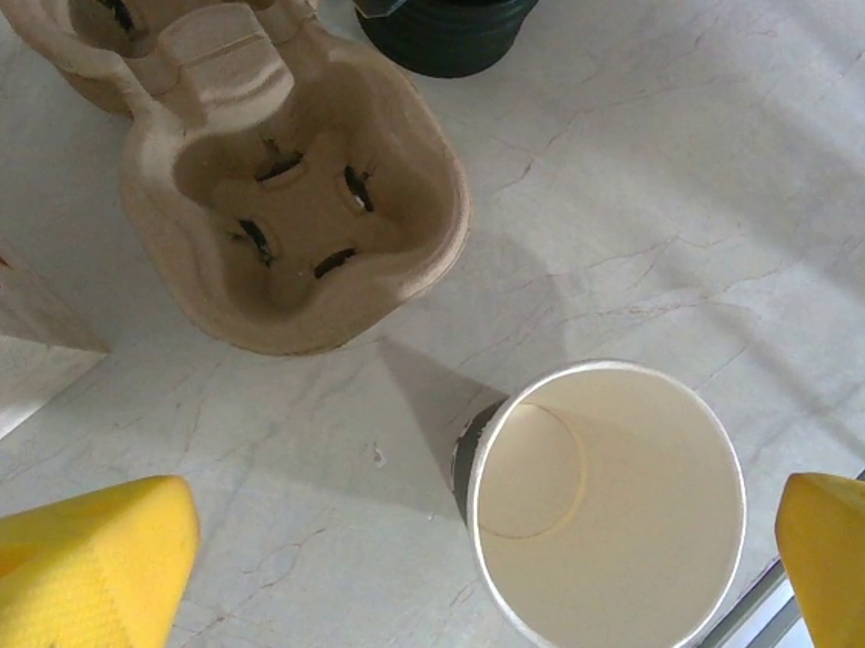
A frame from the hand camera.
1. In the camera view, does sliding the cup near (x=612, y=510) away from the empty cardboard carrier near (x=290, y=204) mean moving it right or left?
right
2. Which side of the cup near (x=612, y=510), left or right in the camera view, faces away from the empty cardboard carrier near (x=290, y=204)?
right
